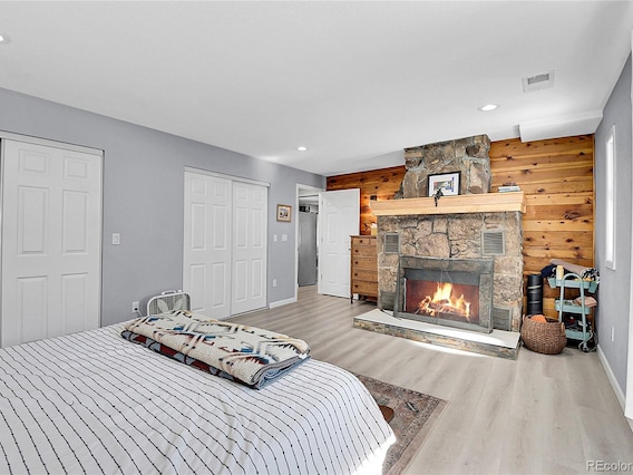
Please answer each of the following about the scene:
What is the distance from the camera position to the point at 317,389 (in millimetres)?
1333

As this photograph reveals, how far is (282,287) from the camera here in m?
5.50

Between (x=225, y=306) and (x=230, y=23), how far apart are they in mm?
3582

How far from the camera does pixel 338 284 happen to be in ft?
20.5

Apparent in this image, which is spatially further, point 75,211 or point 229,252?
point 229,252

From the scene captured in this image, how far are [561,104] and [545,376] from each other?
244cm

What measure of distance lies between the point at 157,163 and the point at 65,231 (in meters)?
1.19

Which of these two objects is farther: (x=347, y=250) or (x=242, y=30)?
(x=347, y=250)

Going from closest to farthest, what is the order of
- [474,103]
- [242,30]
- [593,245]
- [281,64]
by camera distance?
[242,30] < [281,64] < [474,103] < [593,245]

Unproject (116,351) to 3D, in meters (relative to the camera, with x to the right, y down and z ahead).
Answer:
(-1.06, 0.60, 1.68)

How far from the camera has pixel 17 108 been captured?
2678 millimetres

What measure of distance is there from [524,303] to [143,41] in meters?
4.62

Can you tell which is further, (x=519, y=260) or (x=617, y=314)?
(x=519, y=260)

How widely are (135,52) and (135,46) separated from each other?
90 millimetres

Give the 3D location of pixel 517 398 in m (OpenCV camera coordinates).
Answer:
(1.48, 1.19, 2.49)

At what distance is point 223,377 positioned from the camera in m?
1.42

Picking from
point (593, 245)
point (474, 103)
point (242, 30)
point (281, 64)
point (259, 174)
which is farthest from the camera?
point (259, 174)

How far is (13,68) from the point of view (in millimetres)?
2295

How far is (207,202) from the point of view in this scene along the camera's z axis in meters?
4.34

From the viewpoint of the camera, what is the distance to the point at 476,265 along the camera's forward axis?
4024mm

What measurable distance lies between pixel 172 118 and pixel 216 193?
130 cm

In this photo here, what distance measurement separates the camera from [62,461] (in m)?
0.85

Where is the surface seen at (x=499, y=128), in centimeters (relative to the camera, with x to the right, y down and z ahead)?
(206, -122, 380)
